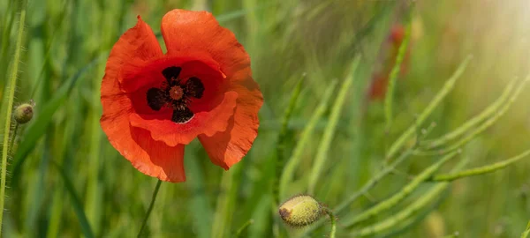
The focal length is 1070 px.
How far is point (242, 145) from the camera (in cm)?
46.5
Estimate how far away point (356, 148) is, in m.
0.694
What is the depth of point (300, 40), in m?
0.741
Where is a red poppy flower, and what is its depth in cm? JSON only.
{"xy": [180, 94], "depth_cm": 49.9}
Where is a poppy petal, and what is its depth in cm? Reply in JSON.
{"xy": [123, 108], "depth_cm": 45.9}
